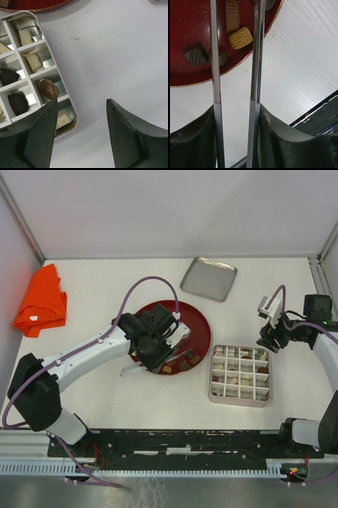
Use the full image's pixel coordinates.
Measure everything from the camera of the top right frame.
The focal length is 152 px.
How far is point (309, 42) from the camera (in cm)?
21.3
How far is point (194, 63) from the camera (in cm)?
20.9
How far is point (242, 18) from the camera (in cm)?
19.0
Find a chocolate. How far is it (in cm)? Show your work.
Location: (240, 37)
Opposite edges: (230, 43), (250, 33)
Size in the image = √((250 − 230)² + (43 − 33)²) = 22 px
Physical size ≈ 2.8 cm
Depth = focal length × physical size / size in the image = 152 × 2.8 / 22 = 19.3 cm
